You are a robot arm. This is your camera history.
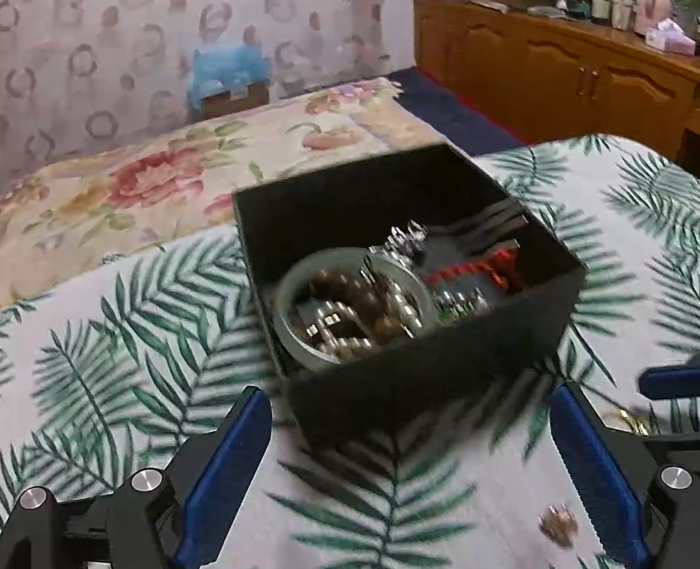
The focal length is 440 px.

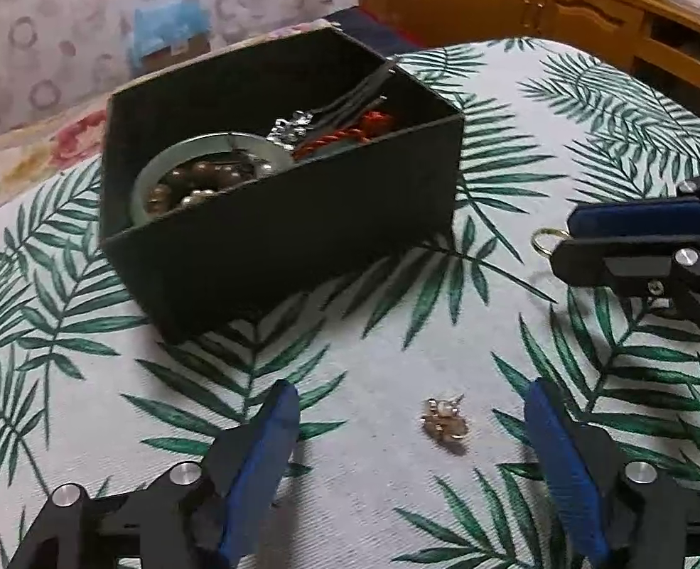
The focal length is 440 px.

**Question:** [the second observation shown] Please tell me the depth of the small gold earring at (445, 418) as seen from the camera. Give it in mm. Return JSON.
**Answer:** {"estimate_mm": 126}

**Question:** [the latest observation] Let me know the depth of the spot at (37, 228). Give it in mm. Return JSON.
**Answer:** {"estimate_mm": 215}

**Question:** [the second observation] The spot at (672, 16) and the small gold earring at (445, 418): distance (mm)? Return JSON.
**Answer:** {"estimate_mm": 1264}

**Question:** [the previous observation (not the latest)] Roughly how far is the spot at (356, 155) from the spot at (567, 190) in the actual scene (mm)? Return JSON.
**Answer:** {"estimate_mm": 734}

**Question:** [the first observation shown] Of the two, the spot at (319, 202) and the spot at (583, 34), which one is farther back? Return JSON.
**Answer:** {"estimate": "spot at (583, 34)"}

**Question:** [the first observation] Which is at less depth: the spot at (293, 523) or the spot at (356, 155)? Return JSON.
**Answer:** {"estimate": "spot at (293, 523)"}

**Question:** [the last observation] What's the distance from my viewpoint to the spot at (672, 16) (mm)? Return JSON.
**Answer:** {"estimate_mm": 753}

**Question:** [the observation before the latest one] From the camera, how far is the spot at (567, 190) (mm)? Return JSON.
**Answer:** {"estimate_mm": 300}

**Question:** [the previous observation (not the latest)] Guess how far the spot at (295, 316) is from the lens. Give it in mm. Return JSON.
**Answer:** {"estimate_mm": 201}

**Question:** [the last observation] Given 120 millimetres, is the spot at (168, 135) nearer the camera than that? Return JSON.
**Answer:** {"estimate": false}

